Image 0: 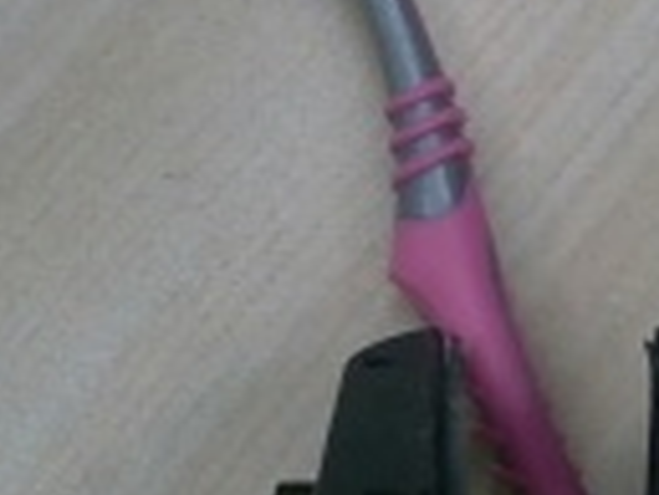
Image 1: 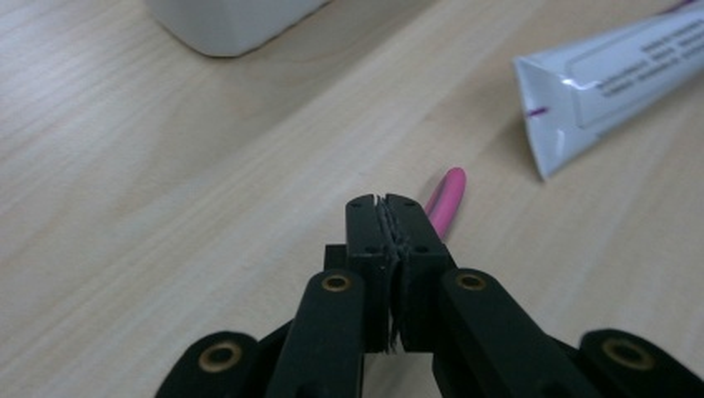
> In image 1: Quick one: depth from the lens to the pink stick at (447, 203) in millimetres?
Estimated at 123 millimeters.
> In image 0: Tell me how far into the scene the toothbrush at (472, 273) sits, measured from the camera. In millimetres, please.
Estimated at 115 millimeters.
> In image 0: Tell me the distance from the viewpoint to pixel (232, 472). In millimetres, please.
The depth is 119 millimeters.
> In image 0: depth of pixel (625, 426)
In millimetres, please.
Roughly 116 millimeters.
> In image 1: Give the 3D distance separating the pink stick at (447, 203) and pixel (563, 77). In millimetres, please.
Straight line: 59 millimeters.
